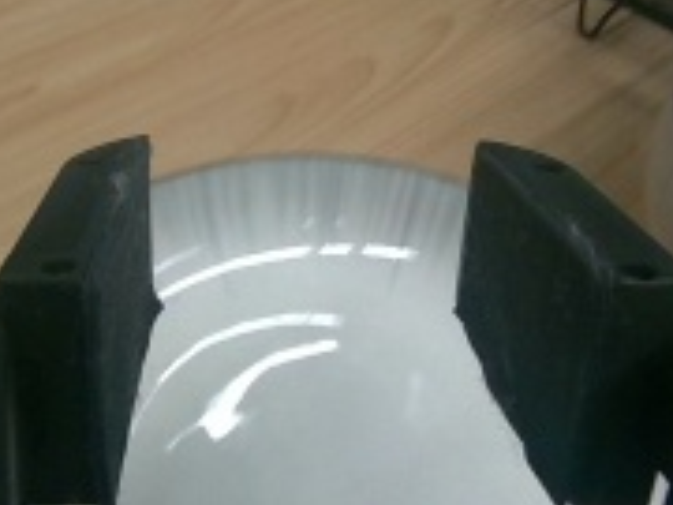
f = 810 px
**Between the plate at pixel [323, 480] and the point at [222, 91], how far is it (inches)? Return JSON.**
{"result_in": 6.1}

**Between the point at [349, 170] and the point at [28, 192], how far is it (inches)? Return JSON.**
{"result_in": 4.3}

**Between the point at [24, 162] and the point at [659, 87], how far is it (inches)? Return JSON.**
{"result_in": 9.9}

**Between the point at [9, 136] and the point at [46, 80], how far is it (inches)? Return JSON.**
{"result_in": 1.3}

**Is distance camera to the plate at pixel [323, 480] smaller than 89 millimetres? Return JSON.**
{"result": false}

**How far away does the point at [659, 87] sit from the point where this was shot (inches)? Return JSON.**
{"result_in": 13.4}

